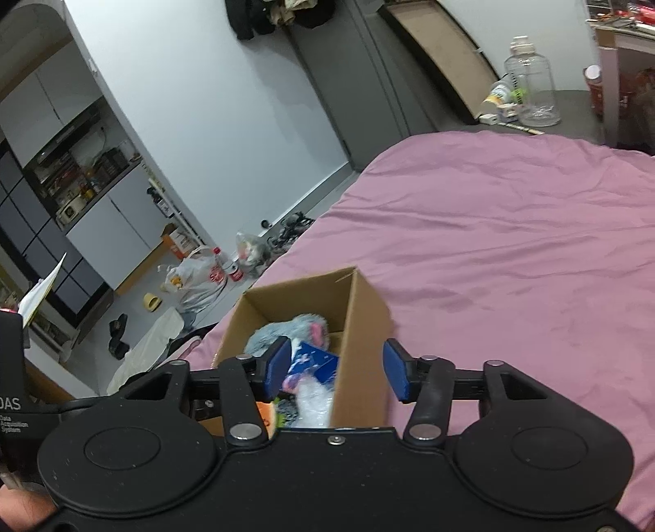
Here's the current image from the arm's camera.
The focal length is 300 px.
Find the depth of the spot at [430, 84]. 68 cm.
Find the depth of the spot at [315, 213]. 160 cm.
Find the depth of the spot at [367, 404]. 23 cm.
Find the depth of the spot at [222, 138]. 124 cm.
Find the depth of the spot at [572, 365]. 20 cm.
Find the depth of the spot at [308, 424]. 23 cm.
